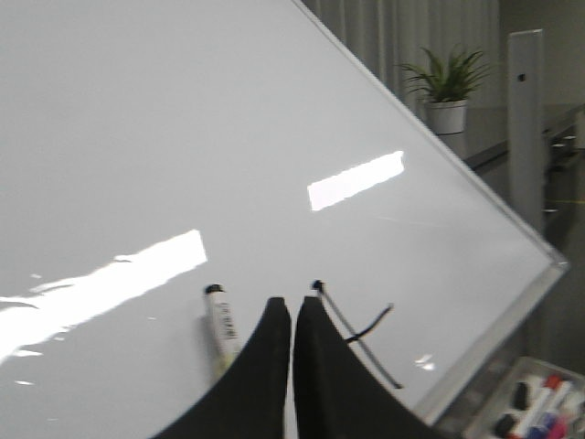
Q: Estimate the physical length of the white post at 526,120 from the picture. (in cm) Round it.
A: approximately 25 cm
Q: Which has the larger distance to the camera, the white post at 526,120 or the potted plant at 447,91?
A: the potted plant
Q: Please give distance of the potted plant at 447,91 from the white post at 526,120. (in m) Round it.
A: approximately 1.39 m
